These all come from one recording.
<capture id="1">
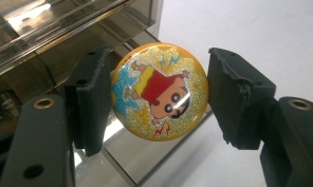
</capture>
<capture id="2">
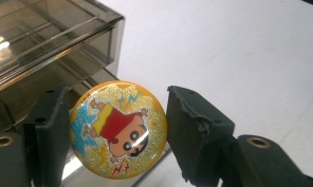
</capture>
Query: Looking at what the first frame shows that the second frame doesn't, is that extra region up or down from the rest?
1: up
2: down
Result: 2
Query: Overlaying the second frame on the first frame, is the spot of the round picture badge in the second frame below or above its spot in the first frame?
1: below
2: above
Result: 1
